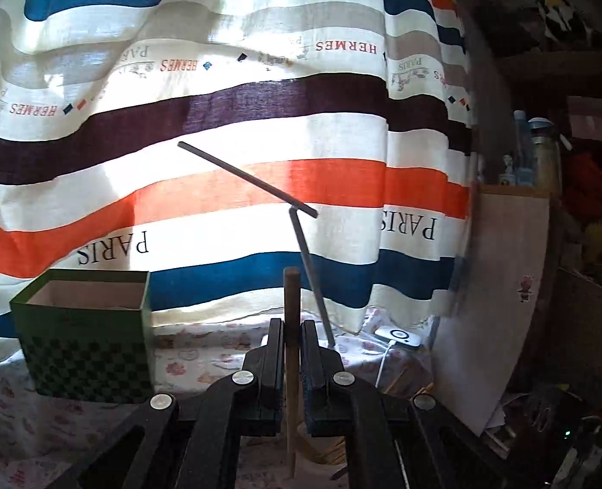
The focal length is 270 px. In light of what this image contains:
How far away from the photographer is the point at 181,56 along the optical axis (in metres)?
0.26

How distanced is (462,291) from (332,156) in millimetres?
361

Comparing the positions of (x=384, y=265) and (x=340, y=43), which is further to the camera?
(x=384, y=265)

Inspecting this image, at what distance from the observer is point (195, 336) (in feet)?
1.28

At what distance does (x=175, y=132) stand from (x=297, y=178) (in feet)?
0.65

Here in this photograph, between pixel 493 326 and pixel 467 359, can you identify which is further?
pixel 467 359

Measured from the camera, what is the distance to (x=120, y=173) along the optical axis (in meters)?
0.27

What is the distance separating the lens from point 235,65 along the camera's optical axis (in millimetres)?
332

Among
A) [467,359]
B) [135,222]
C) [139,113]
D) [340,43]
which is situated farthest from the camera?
[467,359]

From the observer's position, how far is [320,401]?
2.76 inches

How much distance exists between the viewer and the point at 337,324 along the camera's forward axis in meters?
0.40

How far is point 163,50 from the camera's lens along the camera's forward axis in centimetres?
22.5

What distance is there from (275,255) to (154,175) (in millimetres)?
229

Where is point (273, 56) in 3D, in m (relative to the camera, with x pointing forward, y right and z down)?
(0.327, -0.038, -0.287)

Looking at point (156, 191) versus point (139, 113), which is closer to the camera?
point (139, 113)

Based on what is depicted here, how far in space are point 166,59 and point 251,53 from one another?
141 millimetres

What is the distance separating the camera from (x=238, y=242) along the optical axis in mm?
400

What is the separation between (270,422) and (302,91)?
38.9cm

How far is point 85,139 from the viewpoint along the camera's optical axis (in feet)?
0.67

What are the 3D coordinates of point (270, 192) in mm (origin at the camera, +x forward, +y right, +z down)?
(354, -41, -71)

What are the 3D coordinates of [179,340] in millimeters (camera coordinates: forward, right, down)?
(376, -196, 156)

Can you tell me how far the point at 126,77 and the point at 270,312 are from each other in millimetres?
424

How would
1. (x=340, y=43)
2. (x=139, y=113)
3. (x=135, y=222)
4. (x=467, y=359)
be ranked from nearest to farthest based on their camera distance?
(x=139, y=113) < (x=340, y=43) < (x=135, y=222) < (x=467, y=359)
